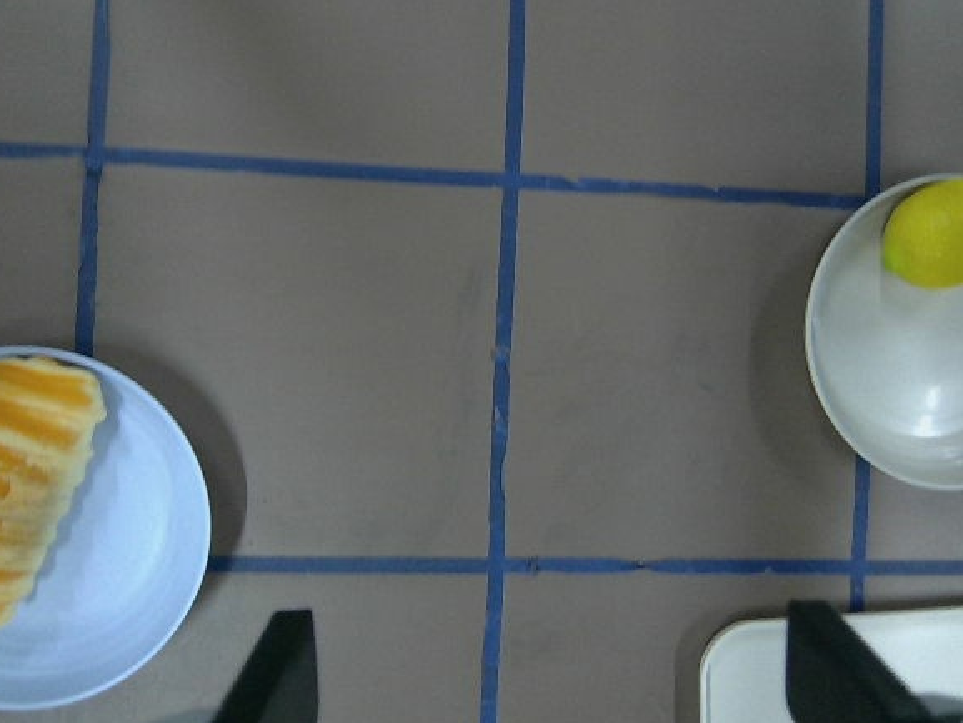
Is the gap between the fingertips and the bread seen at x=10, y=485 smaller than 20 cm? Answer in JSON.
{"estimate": false}
